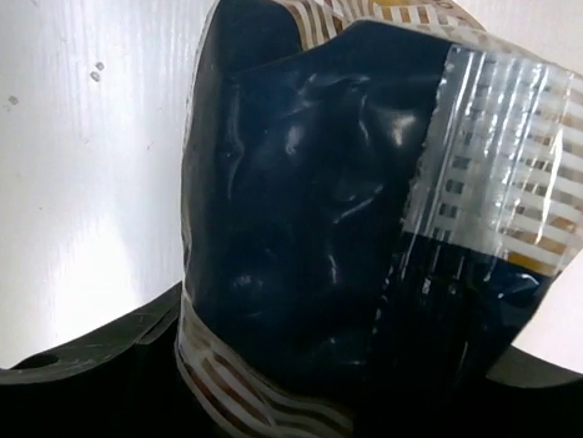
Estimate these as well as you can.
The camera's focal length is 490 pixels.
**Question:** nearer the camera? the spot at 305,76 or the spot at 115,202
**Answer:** the spot at 305,76

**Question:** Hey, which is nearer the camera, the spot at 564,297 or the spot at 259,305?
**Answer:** the spot at 259,305

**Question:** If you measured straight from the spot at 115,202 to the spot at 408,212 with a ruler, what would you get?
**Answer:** about 0.205 m

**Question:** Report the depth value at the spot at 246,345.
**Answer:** about 0.073 m

